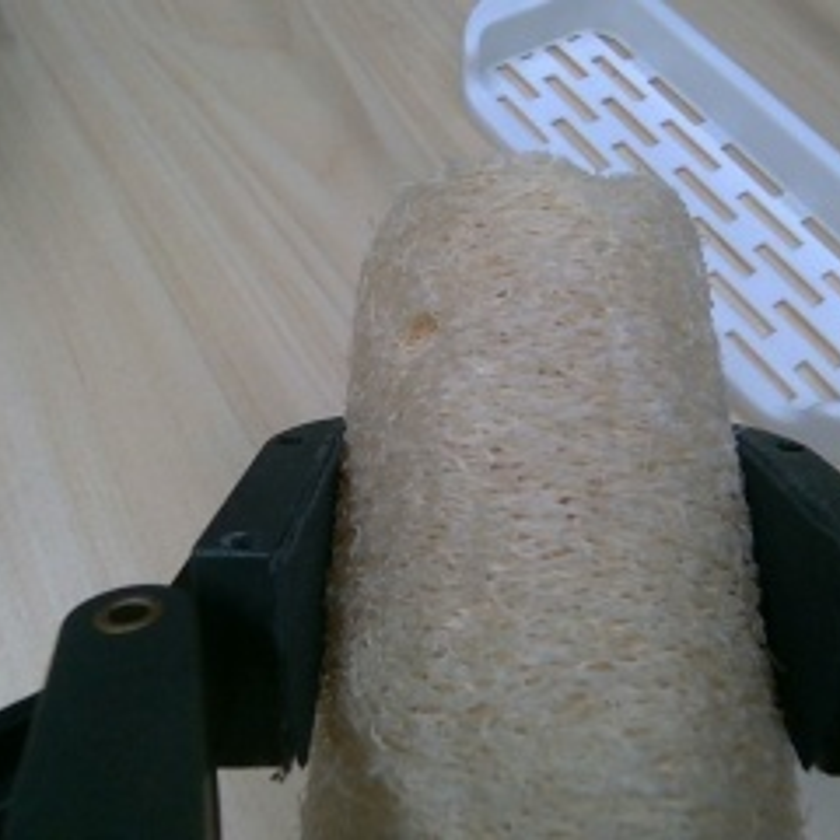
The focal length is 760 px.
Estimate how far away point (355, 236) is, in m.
0.193
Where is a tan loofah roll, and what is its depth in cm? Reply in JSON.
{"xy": [551, 708], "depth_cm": 6.7}
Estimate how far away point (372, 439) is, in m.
0.087
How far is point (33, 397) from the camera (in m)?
0.166
